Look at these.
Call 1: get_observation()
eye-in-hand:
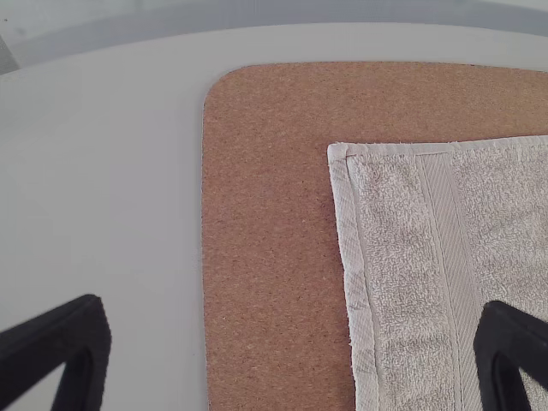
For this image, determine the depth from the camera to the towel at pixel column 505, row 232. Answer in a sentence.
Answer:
I'd say 30.0cm.
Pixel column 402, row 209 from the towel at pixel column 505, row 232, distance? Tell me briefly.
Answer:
Approximately 7.8cm.
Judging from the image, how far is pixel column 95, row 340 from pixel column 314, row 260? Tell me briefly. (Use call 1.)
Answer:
Roughly 21.3cm.
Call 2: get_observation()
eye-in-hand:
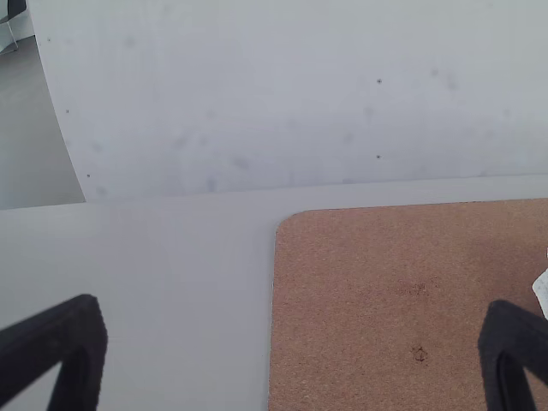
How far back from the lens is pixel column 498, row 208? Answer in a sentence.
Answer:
The depth is 48.3cm.
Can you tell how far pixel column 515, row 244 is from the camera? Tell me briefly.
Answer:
Looks like 43.9cm.
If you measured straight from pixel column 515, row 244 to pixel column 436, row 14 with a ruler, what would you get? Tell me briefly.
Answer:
About 40.7cm apart.
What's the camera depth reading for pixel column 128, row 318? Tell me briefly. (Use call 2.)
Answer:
40.5cm from the camera.
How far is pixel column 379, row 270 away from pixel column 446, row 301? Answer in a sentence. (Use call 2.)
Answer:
I get 7.1cm.
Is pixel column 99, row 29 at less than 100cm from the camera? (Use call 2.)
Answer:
Yes.
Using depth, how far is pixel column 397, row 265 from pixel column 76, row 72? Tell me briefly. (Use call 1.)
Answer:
Roughly 30.3cm.
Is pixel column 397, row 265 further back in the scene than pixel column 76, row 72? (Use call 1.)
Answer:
No.
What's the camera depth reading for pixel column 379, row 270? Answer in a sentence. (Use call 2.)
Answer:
Pixel column 379, row 270 sits about 42.9cm away.
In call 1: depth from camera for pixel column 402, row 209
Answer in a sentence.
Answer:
It's about 30.4cm away.
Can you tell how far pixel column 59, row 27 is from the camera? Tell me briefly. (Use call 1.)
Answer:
About 62.3cm.
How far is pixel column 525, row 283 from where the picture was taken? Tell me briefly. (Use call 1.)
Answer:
Close to 28.6cm.
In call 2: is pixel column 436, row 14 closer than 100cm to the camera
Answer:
Yes.
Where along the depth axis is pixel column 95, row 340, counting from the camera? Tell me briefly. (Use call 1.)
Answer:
Approximately 8.7cm.
